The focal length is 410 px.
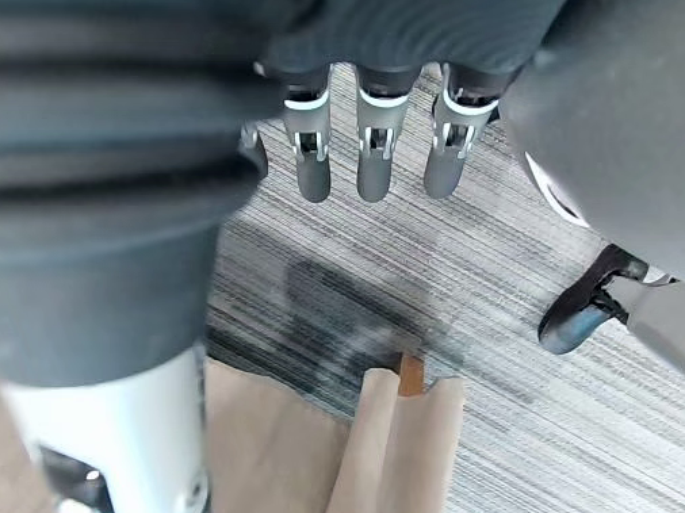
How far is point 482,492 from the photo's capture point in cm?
70.0

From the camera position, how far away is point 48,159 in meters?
0.047

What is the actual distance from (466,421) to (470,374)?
0.295 ft

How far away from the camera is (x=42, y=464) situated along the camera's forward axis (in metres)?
0.064

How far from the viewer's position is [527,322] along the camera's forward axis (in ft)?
2.082

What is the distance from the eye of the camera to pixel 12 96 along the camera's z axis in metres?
0.043

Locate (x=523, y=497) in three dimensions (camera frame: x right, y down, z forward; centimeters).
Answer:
(32.0, 42.6, 69.0)

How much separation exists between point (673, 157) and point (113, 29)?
3.81 inches

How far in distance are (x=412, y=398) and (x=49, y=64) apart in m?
0.554

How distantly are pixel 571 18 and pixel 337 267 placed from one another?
1.921 feet

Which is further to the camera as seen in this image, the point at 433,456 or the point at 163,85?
the point at 433,456

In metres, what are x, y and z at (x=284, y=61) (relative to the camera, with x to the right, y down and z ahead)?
(-0.010, -0.032, 0.070)

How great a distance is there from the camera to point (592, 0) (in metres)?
0.083

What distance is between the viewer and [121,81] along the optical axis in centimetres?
4.7

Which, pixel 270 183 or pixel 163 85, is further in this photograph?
pixel 270 183

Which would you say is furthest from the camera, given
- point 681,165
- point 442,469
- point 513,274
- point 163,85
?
point 513,274

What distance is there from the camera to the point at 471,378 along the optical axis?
66.5cm

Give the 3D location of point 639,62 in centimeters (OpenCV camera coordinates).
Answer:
(5.6, -3.6, 7.9)

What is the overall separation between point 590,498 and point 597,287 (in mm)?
391

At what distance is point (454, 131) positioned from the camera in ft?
0.454

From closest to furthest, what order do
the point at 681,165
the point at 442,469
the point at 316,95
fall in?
the point at 681,165 → the point at 316,95 → the point at 442,469

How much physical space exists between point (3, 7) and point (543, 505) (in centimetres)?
88.5

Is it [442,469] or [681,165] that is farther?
[442,469]
